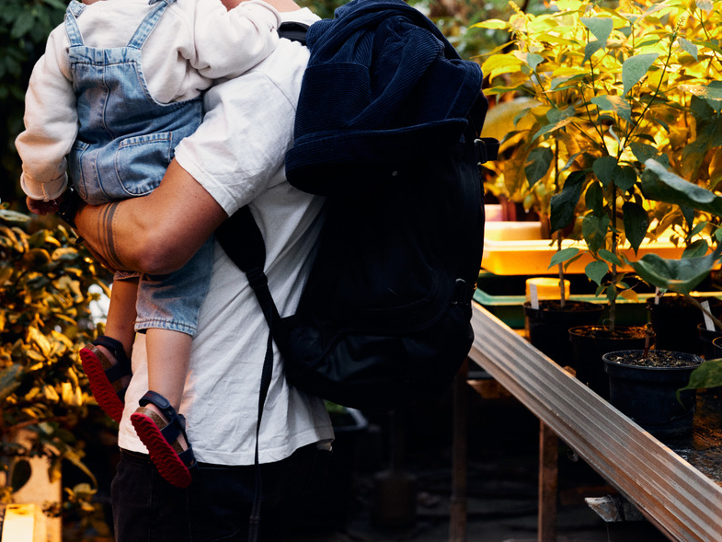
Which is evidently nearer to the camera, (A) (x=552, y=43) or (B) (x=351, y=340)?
(B) (x=351, y=340)

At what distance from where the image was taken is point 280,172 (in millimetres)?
1318

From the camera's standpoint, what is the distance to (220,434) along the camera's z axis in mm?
1302

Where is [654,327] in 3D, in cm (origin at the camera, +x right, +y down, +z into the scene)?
(45, 9, 171)

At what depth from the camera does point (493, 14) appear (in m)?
3.44

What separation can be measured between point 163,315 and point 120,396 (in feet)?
1.30

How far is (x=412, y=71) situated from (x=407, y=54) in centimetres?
3

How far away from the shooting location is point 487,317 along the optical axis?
2112 mm

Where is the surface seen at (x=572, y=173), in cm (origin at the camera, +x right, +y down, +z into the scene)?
(31, -15, 162)

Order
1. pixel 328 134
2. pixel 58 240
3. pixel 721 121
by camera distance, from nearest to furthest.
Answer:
pixel 328 134 → pixel 721 121 → pixel 58 240

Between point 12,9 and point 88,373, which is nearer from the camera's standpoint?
point 88,373

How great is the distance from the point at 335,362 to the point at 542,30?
67 centimetres

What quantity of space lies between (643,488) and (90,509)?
1.34 metres

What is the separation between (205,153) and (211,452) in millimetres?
366

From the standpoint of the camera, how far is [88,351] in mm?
1402

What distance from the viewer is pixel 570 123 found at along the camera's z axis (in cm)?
166

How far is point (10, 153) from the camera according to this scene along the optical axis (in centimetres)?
288

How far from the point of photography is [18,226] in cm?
236

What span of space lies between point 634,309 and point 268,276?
0.63 meters

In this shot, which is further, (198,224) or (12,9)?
(12,9)

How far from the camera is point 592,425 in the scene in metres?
1.52

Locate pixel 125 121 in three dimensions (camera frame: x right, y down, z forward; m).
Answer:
(-0.31, -0.19, 1.35)

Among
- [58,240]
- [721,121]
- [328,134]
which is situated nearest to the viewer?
[328,134]
